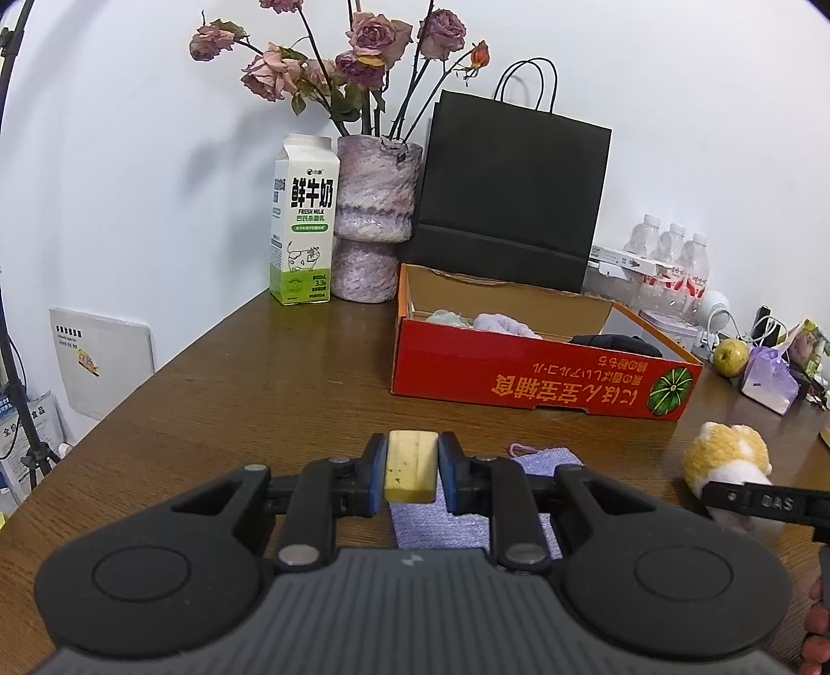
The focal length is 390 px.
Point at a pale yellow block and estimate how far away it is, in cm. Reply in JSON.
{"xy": [410, 457], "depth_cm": 12.6}
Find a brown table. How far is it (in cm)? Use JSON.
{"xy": [234, 405], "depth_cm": 27.9}
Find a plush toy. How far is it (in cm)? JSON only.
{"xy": [727, 452], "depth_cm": 20.9}
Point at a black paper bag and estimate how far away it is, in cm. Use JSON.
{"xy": [514, 192], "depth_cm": 48.6}
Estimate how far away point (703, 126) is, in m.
0.493
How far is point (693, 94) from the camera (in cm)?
47.0
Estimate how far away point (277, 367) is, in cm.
34.6
